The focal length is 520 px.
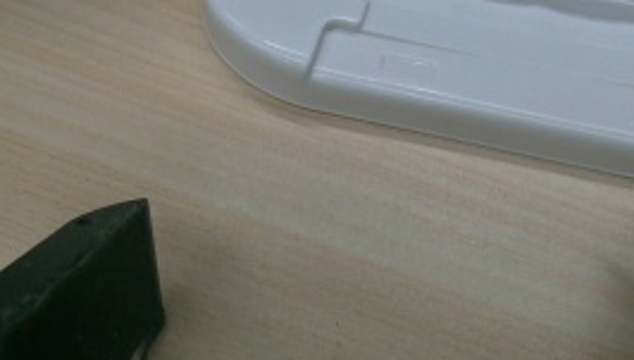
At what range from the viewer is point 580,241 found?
0.326 ft

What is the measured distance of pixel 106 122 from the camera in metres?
0.121

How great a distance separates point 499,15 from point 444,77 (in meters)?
0.026

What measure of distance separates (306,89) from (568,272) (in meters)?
0.066

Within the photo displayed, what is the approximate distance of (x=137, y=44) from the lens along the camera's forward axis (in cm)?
13.2

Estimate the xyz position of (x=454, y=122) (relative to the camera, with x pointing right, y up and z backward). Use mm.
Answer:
(29, 12, -108)

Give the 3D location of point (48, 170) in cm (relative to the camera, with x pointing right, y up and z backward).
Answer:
(-5.8, 0.2, -11.7)

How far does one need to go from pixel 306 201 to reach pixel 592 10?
3.12 inches

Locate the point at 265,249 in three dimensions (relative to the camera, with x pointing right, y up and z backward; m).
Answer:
(-0.010, -0.014, -0.104)

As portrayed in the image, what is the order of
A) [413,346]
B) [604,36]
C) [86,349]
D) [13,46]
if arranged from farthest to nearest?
1. [13,46]
2. [604,36]
3. [413,346]
4. [86,349]

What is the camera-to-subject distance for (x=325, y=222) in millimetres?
106

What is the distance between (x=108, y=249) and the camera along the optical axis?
2.81 inches

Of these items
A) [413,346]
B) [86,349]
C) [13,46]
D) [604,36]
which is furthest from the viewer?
[13,46]

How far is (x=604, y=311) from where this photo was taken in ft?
0.304

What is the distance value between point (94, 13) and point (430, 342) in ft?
0.379

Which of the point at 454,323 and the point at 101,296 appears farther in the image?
the point at 454,323

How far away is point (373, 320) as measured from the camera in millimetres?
96

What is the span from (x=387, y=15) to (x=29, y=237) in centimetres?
8.9

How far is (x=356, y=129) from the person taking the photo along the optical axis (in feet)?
0.380

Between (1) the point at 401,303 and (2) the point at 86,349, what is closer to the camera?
(2) the point at 86,349

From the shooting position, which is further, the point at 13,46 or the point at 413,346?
the point at 13,46

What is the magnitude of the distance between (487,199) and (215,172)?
0.190 feet

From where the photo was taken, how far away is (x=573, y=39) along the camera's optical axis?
0.114 metres
